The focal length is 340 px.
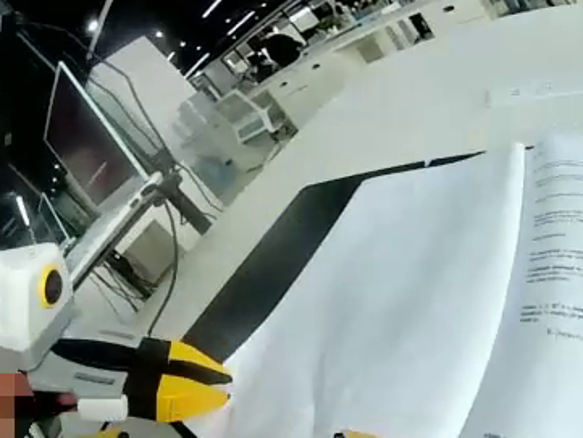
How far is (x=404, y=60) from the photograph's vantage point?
0.758 m

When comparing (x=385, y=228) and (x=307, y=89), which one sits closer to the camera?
(x=385, y=228)

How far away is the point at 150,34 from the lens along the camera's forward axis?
13.744ft

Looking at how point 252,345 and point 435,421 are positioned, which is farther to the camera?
point 252,345

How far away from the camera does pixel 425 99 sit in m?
0.469

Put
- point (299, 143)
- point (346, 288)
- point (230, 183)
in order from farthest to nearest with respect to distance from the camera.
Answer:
point (230, 183)
point (299, 143)
point (346, 288)

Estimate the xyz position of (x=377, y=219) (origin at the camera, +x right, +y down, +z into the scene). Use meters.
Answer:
(0.074, -0.002, 0.292)

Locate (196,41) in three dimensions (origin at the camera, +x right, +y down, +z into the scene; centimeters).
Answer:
(-124.4, -272.8, 449.5)

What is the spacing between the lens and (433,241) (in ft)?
0.728

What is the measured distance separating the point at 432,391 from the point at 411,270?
0.091 m

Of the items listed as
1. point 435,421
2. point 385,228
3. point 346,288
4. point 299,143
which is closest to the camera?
point 435,421

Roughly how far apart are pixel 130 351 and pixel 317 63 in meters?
2.606

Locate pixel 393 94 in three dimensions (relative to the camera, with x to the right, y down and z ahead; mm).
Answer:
(189, -229, 575)

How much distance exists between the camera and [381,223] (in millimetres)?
281

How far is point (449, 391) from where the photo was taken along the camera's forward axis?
0.422 ft

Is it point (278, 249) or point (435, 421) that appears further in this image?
point (278, 249)

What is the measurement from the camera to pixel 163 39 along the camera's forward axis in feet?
14.070

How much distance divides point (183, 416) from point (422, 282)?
0.171 m

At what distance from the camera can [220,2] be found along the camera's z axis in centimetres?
444.0

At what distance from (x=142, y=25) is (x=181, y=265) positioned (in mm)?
4894

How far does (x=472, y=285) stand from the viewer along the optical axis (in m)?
0.170

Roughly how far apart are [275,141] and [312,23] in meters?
2.689

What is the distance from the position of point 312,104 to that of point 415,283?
260.9cm
